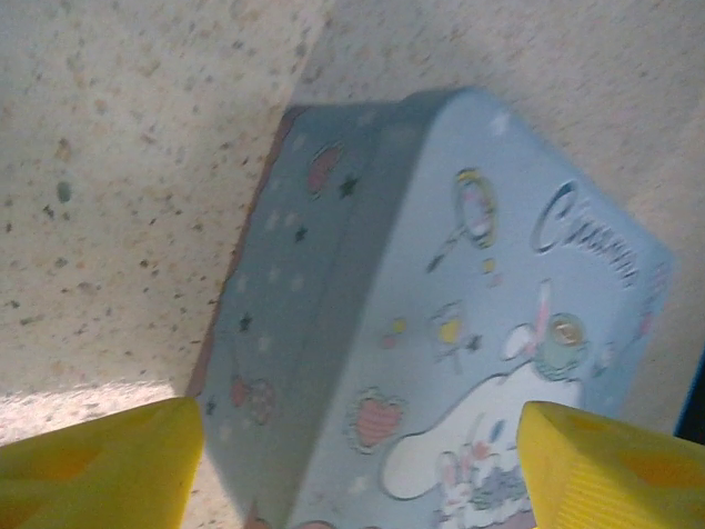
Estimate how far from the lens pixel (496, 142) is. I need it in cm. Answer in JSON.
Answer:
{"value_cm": 10.0}
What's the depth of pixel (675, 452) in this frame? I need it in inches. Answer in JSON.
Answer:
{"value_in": 2.7}
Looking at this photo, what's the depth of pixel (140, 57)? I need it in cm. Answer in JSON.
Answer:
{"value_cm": 11.9}
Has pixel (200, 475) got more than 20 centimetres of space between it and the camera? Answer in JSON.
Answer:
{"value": false}
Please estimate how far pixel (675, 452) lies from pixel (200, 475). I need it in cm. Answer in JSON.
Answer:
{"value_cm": 15.6}
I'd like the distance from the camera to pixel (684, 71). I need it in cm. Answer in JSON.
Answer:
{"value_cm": 31.7}
